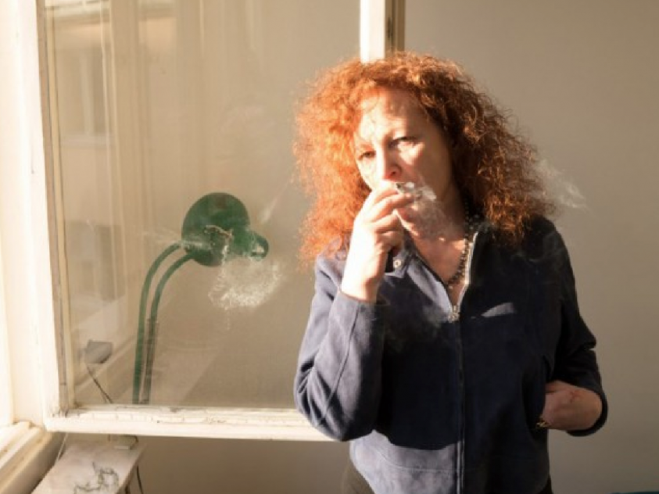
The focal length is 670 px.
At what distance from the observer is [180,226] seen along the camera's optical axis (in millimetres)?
1277

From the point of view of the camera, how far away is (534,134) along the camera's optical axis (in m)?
1.47

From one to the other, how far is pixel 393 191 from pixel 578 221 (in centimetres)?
87

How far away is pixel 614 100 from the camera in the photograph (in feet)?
4.75

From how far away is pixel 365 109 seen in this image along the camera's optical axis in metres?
0.83

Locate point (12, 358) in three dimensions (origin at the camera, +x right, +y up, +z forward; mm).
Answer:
(-577, -203, 1215)

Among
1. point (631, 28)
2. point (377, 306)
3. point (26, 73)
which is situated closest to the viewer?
point (377, 306)

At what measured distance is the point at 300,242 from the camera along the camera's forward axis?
1.27 meters

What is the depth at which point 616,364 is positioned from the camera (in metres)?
1.56

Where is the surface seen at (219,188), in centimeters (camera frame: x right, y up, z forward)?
(-21, 11, 126)

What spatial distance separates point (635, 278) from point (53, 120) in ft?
4.12

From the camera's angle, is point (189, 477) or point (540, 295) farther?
point (189, 477)

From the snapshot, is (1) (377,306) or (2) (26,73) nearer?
(1) (377,306)

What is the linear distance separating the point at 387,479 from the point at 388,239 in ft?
1.02

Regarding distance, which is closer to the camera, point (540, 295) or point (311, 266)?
point (540, 295)

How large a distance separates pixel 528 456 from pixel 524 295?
201mm

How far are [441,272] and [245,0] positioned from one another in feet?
2.18

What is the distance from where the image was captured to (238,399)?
1.25 meters

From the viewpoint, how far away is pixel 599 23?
1.43 m

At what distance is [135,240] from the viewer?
50.5 inches

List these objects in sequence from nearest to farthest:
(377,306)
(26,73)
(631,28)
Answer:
(377,306), (26,73), (631,28)

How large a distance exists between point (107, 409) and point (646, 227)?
3.90 feet

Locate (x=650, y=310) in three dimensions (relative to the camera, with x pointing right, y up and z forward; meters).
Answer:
(0.73, -0.14, 1.53)
